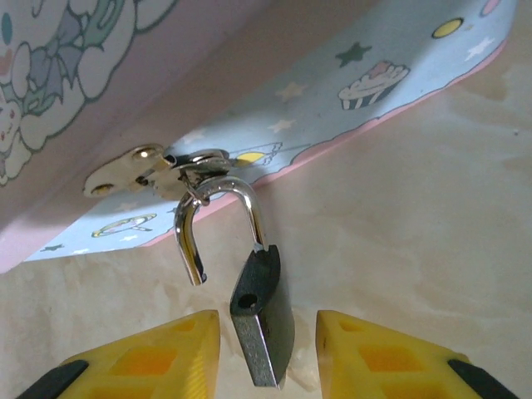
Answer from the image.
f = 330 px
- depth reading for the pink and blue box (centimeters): 6
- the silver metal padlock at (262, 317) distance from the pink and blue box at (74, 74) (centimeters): 7
